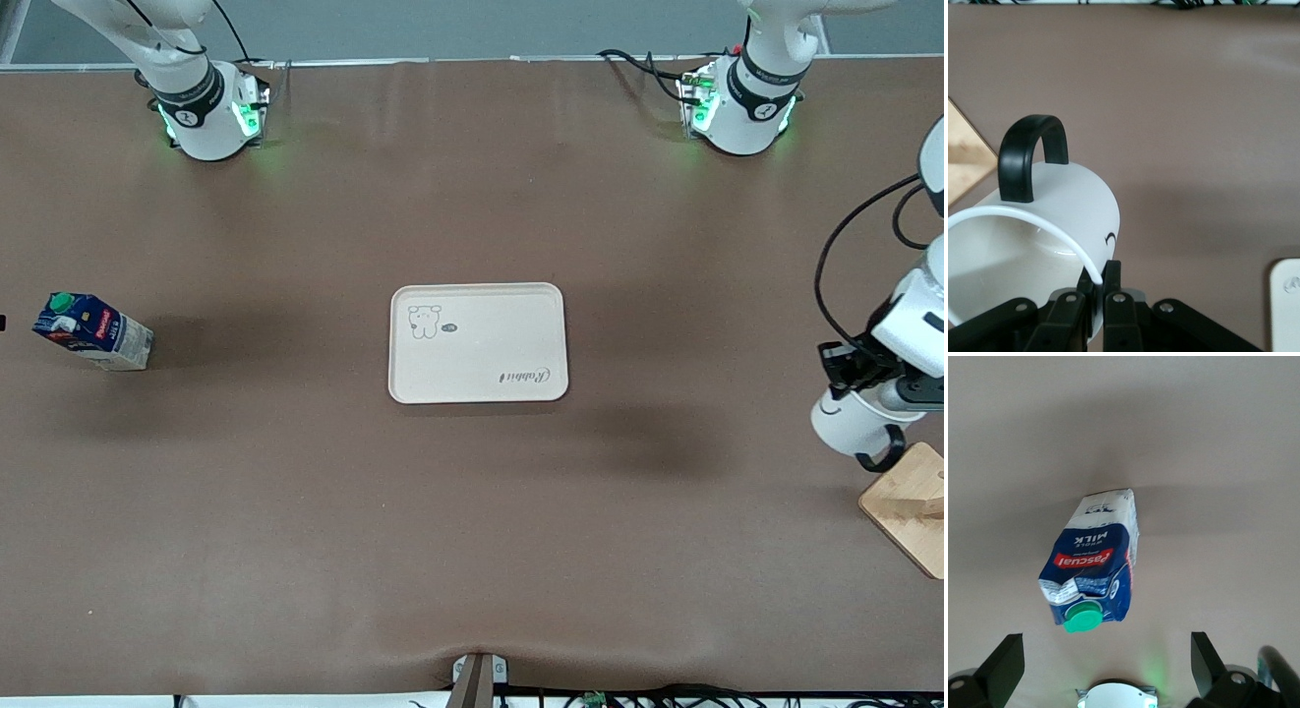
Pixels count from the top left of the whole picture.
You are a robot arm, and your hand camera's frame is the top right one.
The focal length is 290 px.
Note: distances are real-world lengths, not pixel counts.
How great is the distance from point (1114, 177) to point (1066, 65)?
21.2 centimetres

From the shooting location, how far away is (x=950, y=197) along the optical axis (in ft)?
1.56

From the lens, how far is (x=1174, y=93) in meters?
0.50

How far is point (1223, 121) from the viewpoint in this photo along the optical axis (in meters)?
0.50

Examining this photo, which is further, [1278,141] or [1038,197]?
[1278,141]

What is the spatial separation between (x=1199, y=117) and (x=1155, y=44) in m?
0.15

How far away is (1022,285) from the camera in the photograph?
18.7cm

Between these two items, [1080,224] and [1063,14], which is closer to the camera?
[1080,224]

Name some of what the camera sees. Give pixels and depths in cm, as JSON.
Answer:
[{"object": "white cup", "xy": [1051, 220], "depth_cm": 12.8}]

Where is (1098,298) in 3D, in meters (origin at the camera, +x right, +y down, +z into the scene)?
(-0.012, 0.059, 0.137)

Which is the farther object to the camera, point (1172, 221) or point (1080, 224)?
point (1172, 221)

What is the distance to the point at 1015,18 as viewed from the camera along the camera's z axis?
0.49 m

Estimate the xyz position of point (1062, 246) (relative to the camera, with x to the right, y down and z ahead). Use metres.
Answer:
(-0.049, 0.057, 0.226)

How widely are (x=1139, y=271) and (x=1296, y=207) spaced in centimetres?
29.9

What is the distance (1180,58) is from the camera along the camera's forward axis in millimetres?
499

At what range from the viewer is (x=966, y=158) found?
1.566 ft

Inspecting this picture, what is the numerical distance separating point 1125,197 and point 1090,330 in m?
0.36

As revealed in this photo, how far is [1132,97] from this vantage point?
496mm
